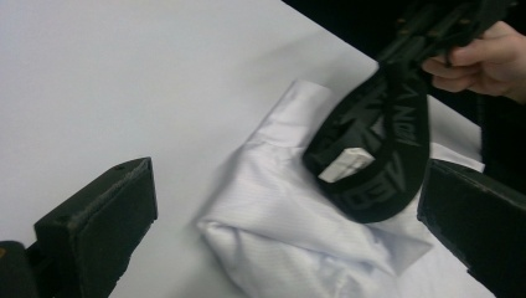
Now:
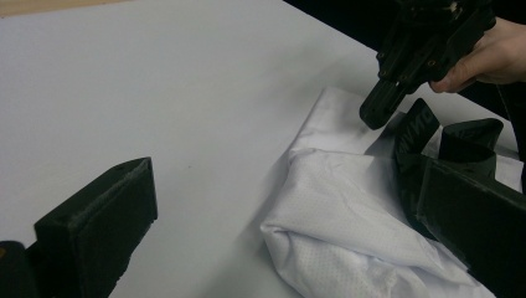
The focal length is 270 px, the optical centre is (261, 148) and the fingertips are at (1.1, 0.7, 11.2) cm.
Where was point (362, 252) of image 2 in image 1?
[314, 252]
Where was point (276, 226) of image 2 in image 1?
[214, 221]
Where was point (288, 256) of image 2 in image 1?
[235, 254]
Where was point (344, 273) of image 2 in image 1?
[293, 274]
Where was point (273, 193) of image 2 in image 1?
[220, 186]
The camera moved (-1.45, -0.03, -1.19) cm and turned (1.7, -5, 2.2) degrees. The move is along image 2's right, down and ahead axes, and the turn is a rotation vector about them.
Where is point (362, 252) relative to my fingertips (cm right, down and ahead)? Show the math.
Match in image 1: (314, 252)
Lens distortion: small
Corrected for the turn = (314, 252) rotated by (-1.7, 5, -2.2) degrees = (344, 261)
Parallax in x = 344 - 362 = -18 px
Pixels from centre = 344 - 261 = 83 px
Depth = (focal length * move right - pixels from centre * move ahead) / parallax = (270 * (-1.45) - 83 * (-1.19)) / (-18) = (-391.5 - (-98.77)) / (-18) = -292.73 / (-18) = 16.3 cm
Right of the camera ≈ 6.2 cm
Down from the camera ≈ 6.4 cm
From the fingertips = (right, down, depth) - fingertips = (6.2, 6.4, 16.3) - (1.1, 0.7, 11.2) = (5.1, 5.7, 5.1) cm
Between the fingers? no
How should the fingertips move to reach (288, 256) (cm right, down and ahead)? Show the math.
Match in image 1: (235, 254)
Lens distortion: small
Corrected for the turn = (235, 254) rotated by (-1.7, 5, -2.2) degrees = (263, 263)
Parallax in x = 263 - 288 = -25 px
Pixels from centre = 263 - 261 = 2 px
Depth = (focal length * move right - pixels from centre * move ahead) / parallax = (270 * (-1.45) - 2 * (-1.19)) / (-25) = (-391.5 - (-2.38)) / (-25) = -389.12 / (-25) = 15.6 cm
Right of the camera = (x - centre x) * depth / focal length = (288 - 261) * 15.6 / 270 = 1.6 cm
Down from the camera = (y - centre y) * depth / focal length = (256 - 148) * 15.6 / 270 = 6.2 cm
From the fingertips = (right, down, depth) - fingertips = (1.6, 6.2, 15.6) - (1.1, 0.7, 11.2) = (0.5, 5.5, 4.4) cm
Between the fingers? no
